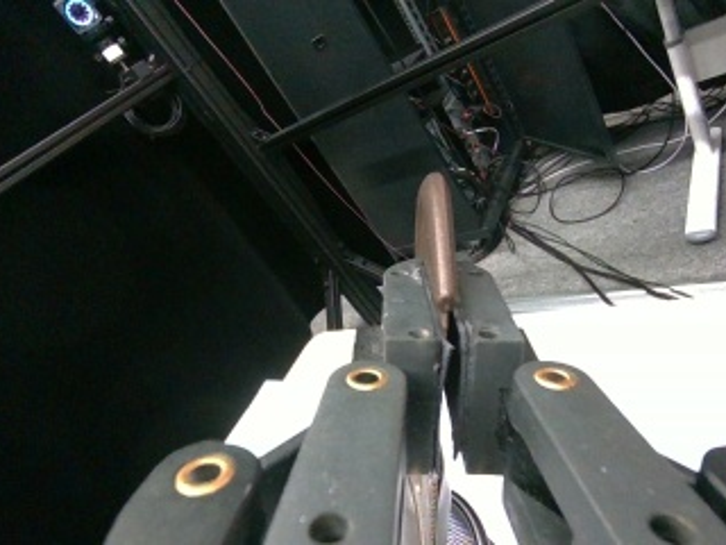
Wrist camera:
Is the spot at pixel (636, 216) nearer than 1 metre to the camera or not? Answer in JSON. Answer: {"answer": false}
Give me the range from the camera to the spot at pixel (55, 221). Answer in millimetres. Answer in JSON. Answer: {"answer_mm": 1114}
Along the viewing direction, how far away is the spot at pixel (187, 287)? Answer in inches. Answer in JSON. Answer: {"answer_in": 53.4}
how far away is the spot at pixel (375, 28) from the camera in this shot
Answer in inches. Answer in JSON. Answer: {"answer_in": 52.5}
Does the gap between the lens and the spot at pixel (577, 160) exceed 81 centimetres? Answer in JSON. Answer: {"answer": true}
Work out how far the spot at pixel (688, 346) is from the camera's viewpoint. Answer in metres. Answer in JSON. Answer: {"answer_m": 0.343}
